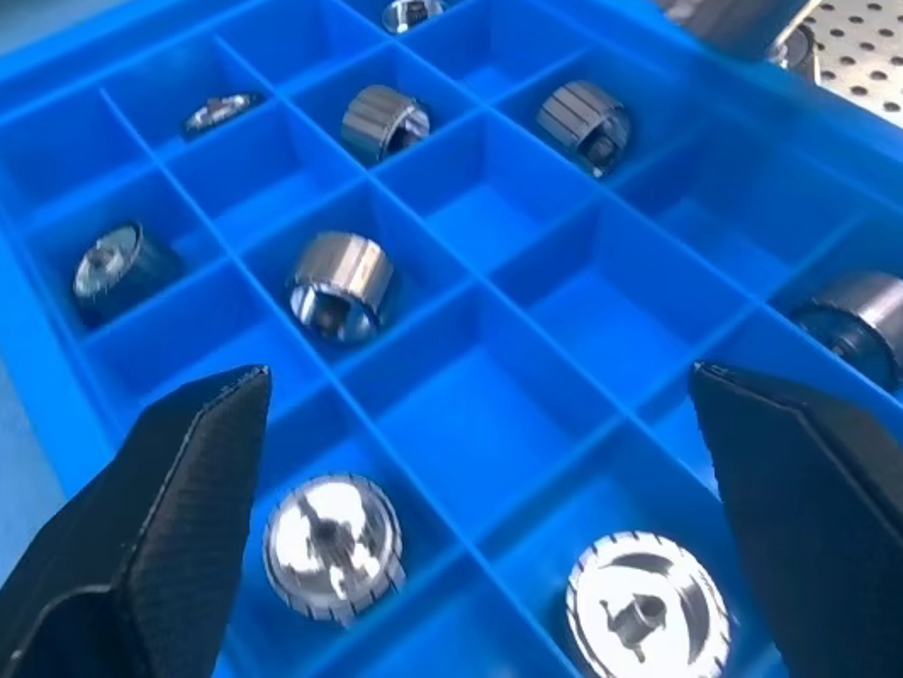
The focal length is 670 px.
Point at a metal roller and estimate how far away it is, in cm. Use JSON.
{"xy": [581, 116], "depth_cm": 23.3}
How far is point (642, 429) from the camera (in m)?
0.17
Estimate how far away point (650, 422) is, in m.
0.19
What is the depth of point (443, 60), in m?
0.28
